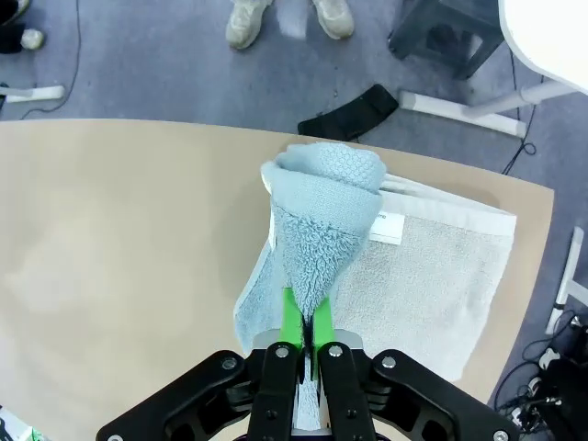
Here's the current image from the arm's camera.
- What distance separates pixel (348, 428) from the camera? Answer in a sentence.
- In camera coordinates, pixel (348, 428) has a depth of 0.072 m.
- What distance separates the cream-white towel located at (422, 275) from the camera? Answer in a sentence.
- In camera coordinates, the cream-white towel located at (422, 275) has a depth of 0.276 m.
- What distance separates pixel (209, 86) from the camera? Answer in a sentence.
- In camera coordinates, pixel (209, 86) has a depth of 1.157 m.
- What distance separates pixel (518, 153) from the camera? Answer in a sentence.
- In camera coordinates, pixel (518, 153) has a depth of 1.075 m.
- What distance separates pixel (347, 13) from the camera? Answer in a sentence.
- In camera coordinates, pixel (347, 13) has a depth of 0.983 m.
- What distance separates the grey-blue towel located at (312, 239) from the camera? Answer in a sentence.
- In camera coordinates, the grey-blue towel located at (312, 239) has a depth of 0.132 m.
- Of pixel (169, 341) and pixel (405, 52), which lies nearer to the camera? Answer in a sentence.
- Of pixel (169, 341) and pixel (405, 52), nearest the camera position is pixel (169, 341).
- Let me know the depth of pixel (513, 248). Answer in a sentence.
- The distance from the camera to pixel (513, 248) comes out to 0.288 m.
